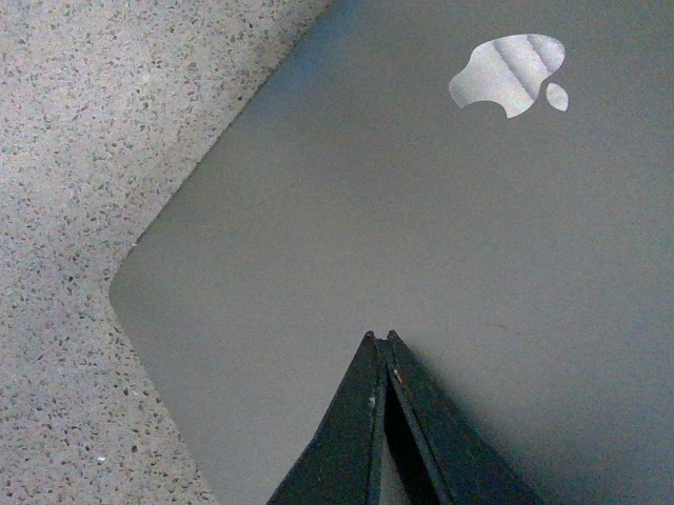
At what distance from the camera does the point at 428,294 appear?
Options: 0.15 m | 0.10 m | 0.05 m | 0.07 m
0.10 m
Guess how far the point at 641,485 is from the lens.
Options: 0.07 m | 0.02 m | 0.04 m
0.07 m
What is the distance between the camera and the point at 611,255?
Options: 0.05 m | 0.08 m | 0.14 m | 0.03 m
0.08 m
